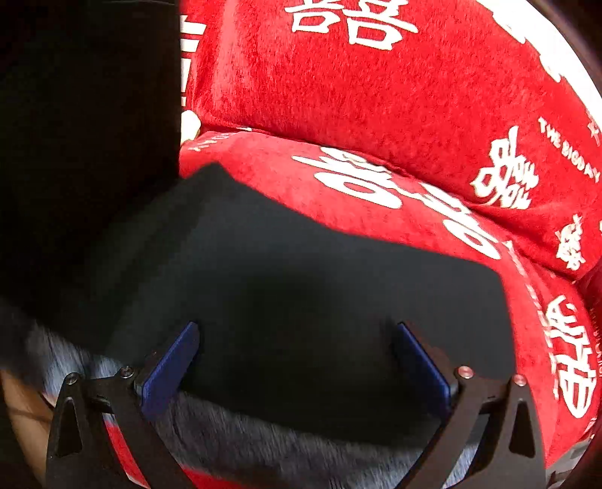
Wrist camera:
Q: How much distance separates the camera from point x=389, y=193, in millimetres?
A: 311
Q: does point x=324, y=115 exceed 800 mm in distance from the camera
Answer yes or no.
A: No
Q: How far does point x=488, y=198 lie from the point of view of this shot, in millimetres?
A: 329
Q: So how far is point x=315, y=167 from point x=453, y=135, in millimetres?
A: 260
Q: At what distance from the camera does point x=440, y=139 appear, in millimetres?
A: 303
